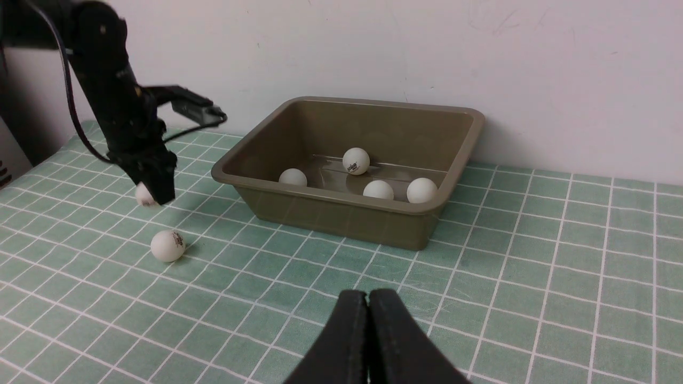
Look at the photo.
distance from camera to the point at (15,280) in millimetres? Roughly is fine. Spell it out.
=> Six hundred forty-two millimetres
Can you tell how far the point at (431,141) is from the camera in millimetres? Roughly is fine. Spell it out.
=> Six hundred eighty-seven millimetres
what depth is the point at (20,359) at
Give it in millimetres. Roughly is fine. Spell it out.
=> Five hundred thirty-one millimetres
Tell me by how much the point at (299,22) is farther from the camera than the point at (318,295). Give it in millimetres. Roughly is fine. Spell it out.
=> One hundred fifty-seven millimetres
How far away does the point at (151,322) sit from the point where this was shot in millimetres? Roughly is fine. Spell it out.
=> Five hundred forty-nine millimetres
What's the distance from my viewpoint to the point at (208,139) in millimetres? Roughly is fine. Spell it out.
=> Eight hundred ninety-five millimetres
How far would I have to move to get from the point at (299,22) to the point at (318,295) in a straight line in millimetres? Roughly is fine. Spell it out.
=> Four hundred millimetres
